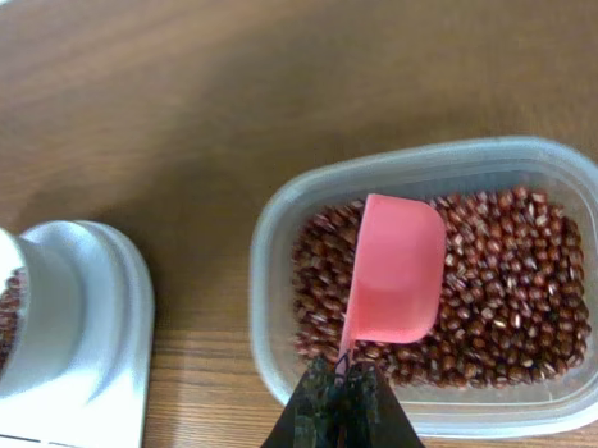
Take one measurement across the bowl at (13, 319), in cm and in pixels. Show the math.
Actual size ≈ 9.5 cm
Edges: (13, 236), (13, 394)
Size in the image = 394 − 236 = 158 px
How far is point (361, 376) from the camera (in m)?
0.082
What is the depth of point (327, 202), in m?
0.210
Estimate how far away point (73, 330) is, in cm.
27.2
